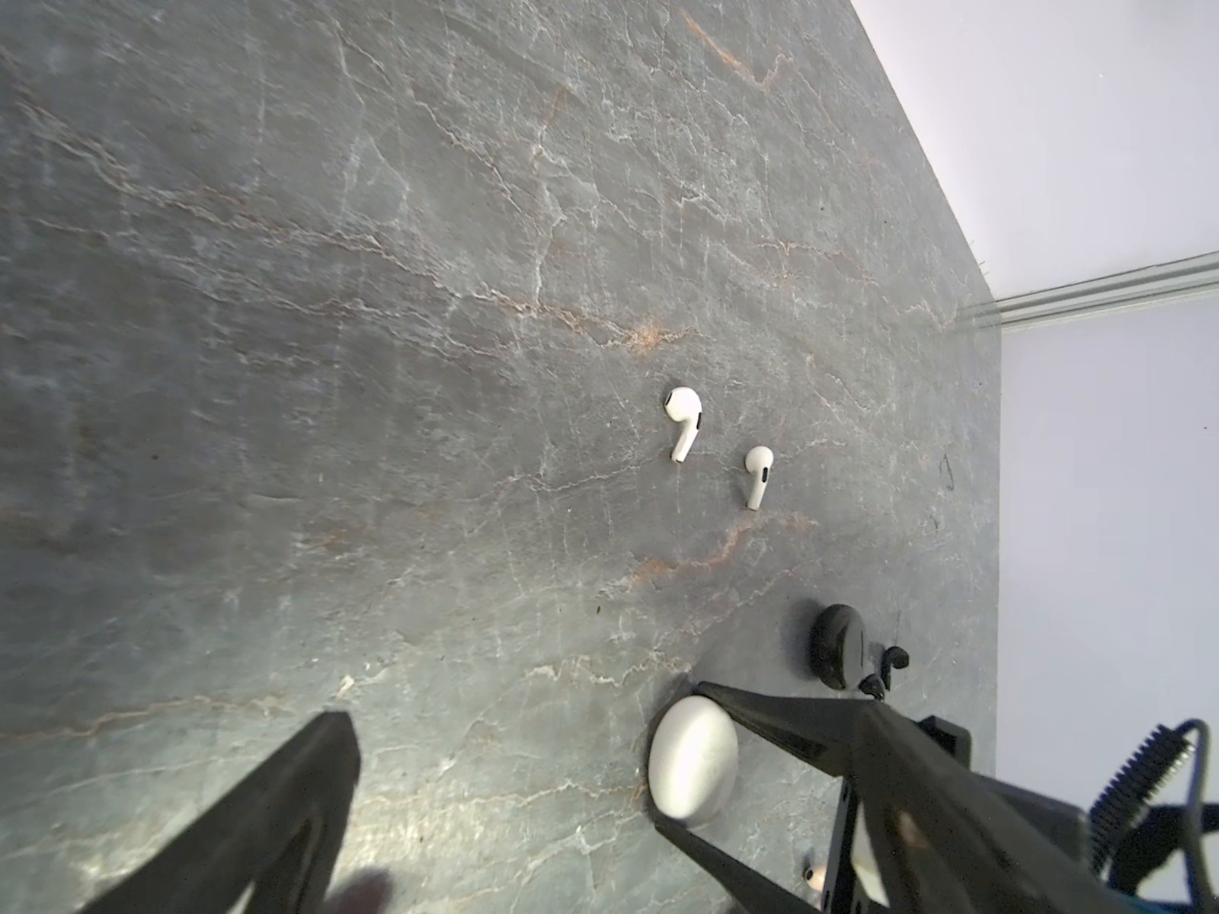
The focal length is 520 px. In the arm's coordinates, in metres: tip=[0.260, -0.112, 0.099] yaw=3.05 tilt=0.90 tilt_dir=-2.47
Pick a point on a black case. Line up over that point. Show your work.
Black case: pixel (839, 644)
Where the gripper would land: (396, 652)
Gap right in the picture ≈ 0.265 m
Gap up in the picture ≈ -0.038 m
Picture right, in the arm's axes = (cos(yaw), sin(yaw)) = (cos(3.05), sin(3.05)) = (-0.996, 0.091)
Picture up, in the arm's axes = (-sin(yaw), cos(yaw)) = (-0.091, -0.996)
Move = gap right × picture right + gap up × picture up = 0.265 × (-0.996, 0.091) + (-0.038) × (-0.091, -0.996) = (-0.260, 0.062) m
New position = tip + move = (0.260, -0.112) + (-0.260, 0.062) = (0.000, -0.050) m
Length of the move = √((-0.260)² + 0.062²) = 0.267 m
Lined up before moving (within 0.02 m)? 0.267 ≥ 0.02, so no
